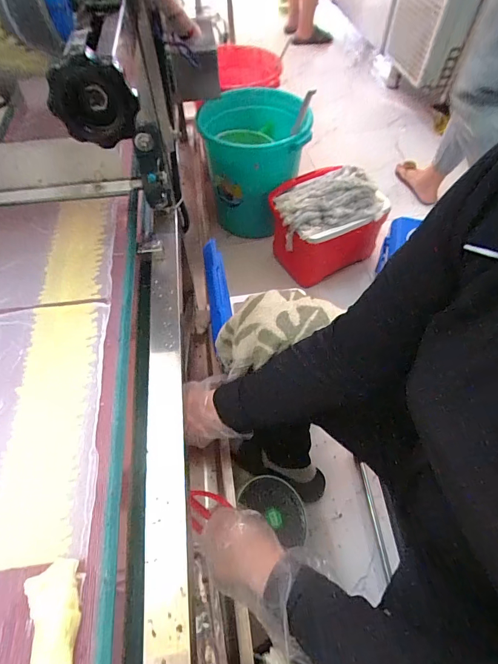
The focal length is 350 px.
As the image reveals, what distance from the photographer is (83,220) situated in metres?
0.53

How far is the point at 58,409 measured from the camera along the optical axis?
0.39 metres

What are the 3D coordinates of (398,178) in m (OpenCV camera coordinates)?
(0.584, -0.600, 1.379)

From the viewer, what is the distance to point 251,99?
108.8 centimetres

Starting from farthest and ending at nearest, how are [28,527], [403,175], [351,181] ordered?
[403,175] → [351,181] → [28,527]

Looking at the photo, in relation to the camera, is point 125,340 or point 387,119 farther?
point 387,119

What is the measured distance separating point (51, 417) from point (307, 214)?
2.577 feet

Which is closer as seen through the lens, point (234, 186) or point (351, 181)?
point (351, 181)

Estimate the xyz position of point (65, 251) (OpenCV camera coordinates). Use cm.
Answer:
(-26.9, -11.8, 51.6)

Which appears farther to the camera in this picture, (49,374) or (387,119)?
(387,119)

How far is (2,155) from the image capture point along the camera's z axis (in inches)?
18.96

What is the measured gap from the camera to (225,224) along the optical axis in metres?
1.18

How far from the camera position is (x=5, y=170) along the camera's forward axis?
1.632 ft

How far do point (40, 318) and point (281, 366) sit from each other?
31.6cm

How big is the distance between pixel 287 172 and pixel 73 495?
100.8 centimetres

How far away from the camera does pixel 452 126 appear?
3.463 feet

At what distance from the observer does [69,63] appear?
0.796 feet

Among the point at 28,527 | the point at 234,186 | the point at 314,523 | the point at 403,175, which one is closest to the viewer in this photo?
the point at 28,527

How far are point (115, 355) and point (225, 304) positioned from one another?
31.6 cm

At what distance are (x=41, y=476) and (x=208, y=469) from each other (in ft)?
0.94

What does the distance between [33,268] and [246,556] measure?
1.547 ft

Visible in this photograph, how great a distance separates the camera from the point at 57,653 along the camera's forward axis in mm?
270

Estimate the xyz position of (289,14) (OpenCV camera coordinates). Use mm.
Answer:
(245, -1907, 2117)
